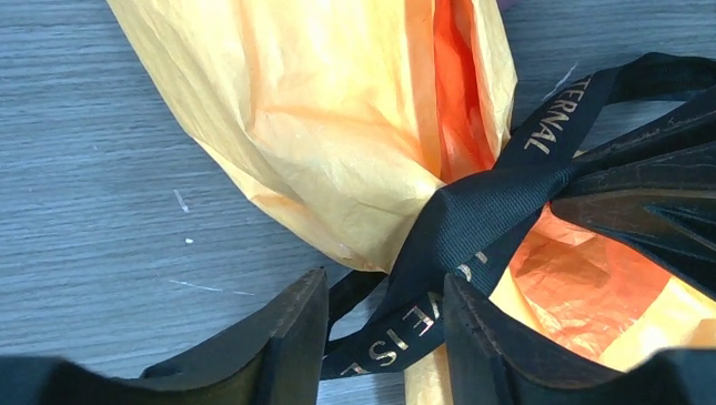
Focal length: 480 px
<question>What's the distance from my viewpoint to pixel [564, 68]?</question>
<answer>The camera is 232 mm from pixel [564, 68].</answer>
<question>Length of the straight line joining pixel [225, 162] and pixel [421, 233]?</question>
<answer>The distance is about 95 mm.</answer>
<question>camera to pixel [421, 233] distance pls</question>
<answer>The depth is 153 mm.</answer>
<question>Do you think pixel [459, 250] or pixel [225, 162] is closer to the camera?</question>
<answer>Pixel [459, 250], by the look of it.</answer>
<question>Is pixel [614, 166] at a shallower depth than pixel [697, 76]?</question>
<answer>Yes.</answer>
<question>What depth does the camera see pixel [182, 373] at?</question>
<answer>Roughly 71 mm from the viewpoint.</answer>
